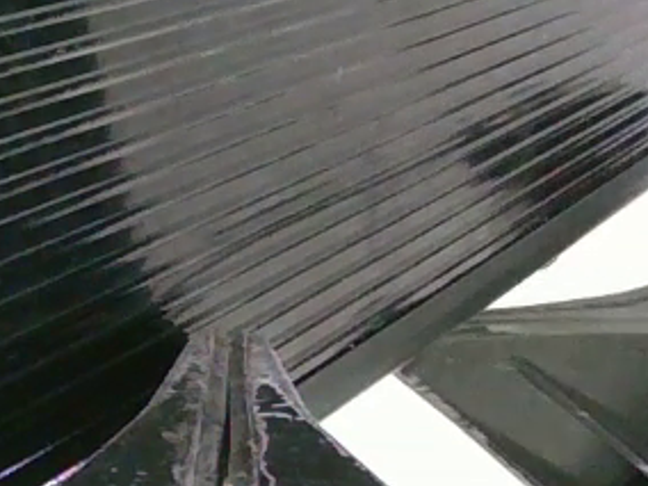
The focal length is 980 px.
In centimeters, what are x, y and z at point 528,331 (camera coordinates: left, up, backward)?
(-5.2, -2.3, -26.1)

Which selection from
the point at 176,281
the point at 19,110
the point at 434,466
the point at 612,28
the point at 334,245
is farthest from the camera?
the point at 434,466

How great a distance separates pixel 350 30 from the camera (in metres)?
0.17

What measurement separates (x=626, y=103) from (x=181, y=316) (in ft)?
0.48

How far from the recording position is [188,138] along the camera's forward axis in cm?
14.5

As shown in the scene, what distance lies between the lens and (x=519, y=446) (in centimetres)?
26.5

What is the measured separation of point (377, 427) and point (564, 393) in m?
0.06

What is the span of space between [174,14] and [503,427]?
16.3 cm

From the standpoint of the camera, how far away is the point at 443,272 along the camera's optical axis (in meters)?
0.20

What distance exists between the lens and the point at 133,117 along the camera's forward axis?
13.7 cm

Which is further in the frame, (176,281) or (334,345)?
(334,345)

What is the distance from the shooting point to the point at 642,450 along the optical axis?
0.851 ft

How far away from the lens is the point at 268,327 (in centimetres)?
16.0

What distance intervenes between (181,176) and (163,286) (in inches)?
0.65

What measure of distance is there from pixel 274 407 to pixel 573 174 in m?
0.14

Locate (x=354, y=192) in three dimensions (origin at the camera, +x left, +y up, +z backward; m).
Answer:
(-0.005, 0.009, -0.175)

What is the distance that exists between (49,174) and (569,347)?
17.1 cm

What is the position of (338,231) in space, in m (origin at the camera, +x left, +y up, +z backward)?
(-0.002, 0.002, -0.172)

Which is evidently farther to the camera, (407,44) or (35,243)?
(407,44)

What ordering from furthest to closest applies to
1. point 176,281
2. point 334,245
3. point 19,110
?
point 334,245 > point 176,281 > point 19,110

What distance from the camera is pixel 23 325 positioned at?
126mm

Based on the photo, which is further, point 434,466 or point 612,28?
point 434,466

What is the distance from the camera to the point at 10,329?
12.4 cm
